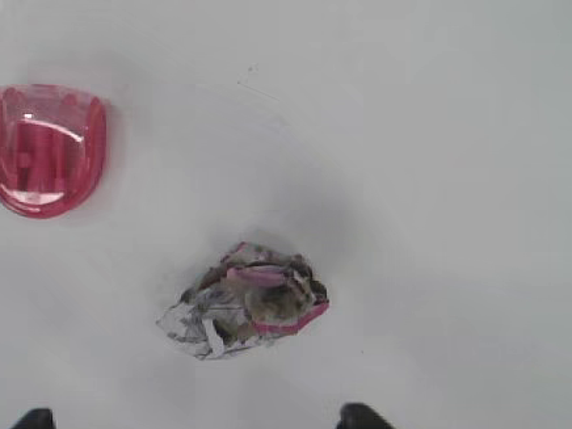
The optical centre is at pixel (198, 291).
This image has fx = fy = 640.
What would the camera-frame (x right, y down, z forward) coordinates of the glossy translucent pink plastic sharpener be, in centimeters, if you shifted the origin to the gripper's fingertips?
(-4.7, -6.9, 7.6)
Please determine the vector pointing from the gripper's fingertips to the crumpled printed-paper wad, with components in centimeters along the camera axes (x right, y down, z forward).
(1.6, -2.2, 7.7)
